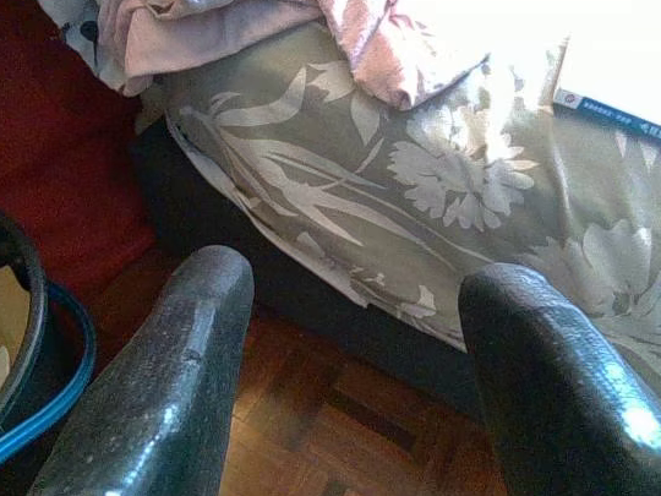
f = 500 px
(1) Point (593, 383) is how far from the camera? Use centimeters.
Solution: approx. 6.1 centimeters
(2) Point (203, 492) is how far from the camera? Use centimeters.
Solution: approx. 6.7 centimeters
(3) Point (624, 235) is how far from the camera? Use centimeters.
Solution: approx. 34.4 centimeters
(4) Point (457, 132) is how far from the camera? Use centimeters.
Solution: approx. 36.4 centimeters
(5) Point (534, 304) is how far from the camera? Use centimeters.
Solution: approx. 7.9 centimeters
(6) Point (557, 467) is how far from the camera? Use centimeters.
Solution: approx. 6.5 centimeters
